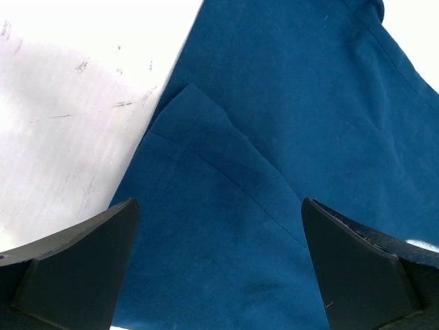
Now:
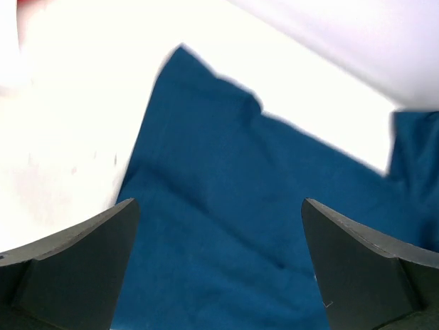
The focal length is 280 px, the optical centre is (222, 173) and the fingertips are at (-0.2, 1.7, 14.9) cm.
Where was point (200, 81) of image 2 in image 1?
out of view
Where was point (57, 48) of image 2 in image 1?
out of view
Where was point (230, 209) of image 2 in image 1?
[307, 171]
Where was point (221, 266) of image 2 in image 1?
[289, 249]
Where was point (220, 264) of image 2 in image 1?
[288, 244]
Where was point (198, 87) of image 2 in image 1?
out of view
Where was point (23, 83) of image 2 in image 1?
out of view
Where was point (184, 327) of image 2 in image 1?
out of view
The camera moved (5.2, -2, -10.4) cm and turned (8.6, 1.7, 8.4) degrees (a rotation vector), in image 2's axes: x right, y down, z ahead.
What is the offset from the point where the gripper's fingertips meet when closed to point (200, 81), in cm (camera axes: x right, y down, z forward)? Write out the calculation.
Match in image 1: out of view, so can't triangulate
Depth by eye ≈ 31.5 cm
Right of the camera = (x - centre x) × depth / focal length = (200 - 222) × 31.5 / 280 = -2.5 cm
Down from the camera = (y - centre y) × depth / focal length = (81 - 173) × 31.5 / 280 = -10.3 cm
From the fingertips = (right, down, depth) - fingertips = (-2.5, -10.3, 31.5) - (-0.2, 1.7, 14.9) = (-2.3, -12.0, 16.6) cm
Is that point where the fingertips would close? no
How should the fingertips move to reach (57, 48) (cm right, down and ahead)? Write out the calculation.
Match in image 1: out of view, so can't triangulate
Depth by eye ≈ 26.6 cm
Right of the camera ≈ -15.9 cm
Down from the camera ≈ -12.1 cm
From the fingertips = (right, down, depth) - fingertips = (-15.9, -12.1, 26.6) - (-0.2, 1.7, 14.9) = (-15.7, -13.8, 11.7) cm
Is that point where the fingertips would close? no
